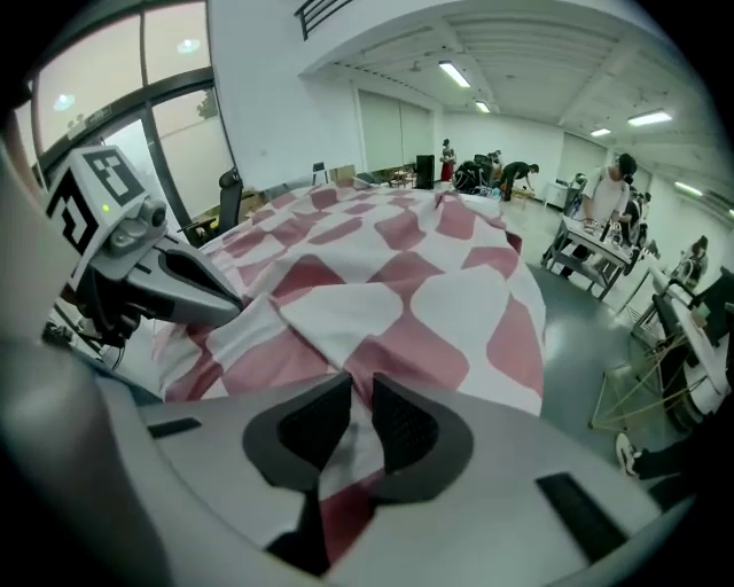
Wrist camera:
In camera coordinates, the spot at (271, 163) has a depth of 202 centimeters.
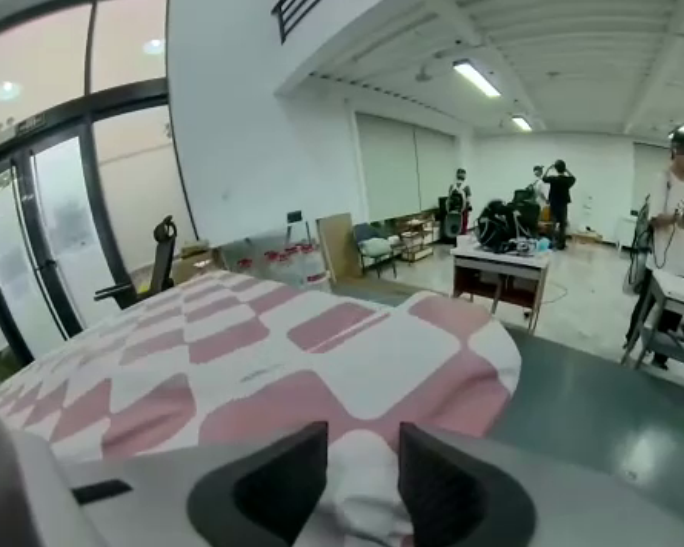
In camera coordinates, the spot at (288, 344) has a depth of 20 centimeters.
